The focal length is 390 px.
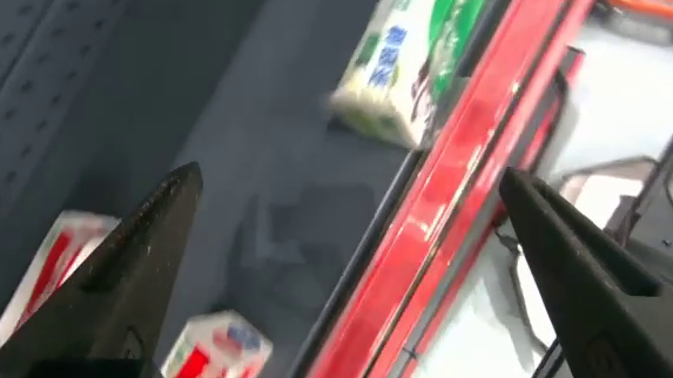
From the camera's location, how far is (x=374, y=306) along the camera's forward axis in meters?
0.212

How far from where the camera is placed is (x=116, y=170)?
0.270 meters

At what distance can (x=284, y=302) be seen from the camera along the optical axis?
215 millimetres

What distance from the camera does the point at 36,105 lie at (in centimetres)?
28.8

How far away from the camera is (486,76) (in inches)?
9.01

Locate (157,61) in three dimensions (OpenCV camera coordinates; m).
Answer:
(-0.136, -0.097, 0.289)

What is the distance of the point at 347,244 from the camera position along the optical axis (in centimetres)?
21.6

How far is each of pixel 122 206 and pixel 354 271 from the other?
0.556 ft

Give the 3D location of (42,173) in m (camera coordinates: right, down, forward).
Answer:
(-0.229, -0.013, 0.288)

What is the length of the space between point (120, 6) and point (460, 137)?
290mm

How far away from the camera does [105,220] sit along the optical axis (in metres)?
0.250

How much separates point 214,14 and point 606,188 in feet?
2.784

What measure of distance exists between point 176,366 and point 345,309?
89 millimetres

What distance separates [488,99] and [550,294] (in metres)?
0.151

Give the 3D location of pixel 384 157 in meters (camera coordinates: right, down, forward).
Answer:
(0.028, -0.018, 0.223)

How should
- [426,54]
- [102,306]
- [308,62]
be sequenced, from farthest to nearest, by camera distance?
[308,62] → [426,54] → [102,306]

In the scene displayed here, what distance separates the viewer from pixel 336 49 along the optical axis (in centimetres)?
25.0

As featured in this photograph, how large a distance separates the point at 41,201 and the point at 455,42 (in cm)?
31.0

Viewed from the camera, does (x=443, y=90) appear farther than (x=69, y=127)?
No

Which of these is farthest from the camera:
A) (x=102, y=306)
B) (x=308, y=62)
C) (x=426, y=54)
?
(x=308, y=62)

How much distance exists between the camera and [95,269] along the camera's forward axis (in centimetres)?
8.0

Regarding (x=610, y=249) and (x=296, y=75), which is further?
(x=296, y=75)

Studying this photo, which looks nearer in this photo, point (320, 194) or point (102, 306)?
point (102, 306)
